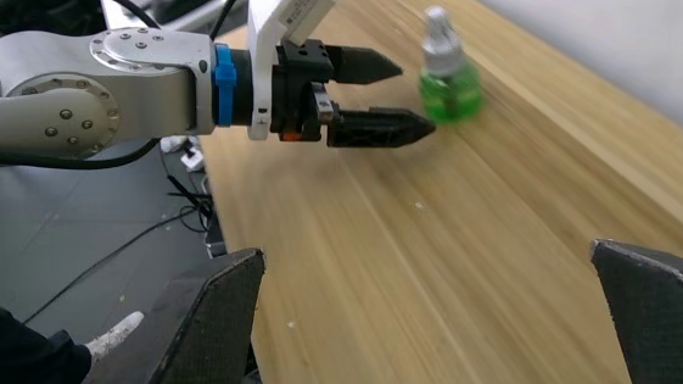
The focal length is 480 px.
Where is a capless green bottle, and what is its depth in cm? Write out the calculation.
Location: (451, 88)
Edges: (434, 6), (456, 120)
Span in the image = √((456 − 434)² + (120 − 6)²) = 116 px
Physical span ≈ 8.0 cm
Depth = focal length × physical span / span in the image = 480 × 8.0 / 116 = 33.1 cm
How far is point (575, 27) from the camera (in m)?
0.38
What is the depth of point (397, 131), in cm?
32.2
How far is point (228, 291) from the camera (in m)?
0.08
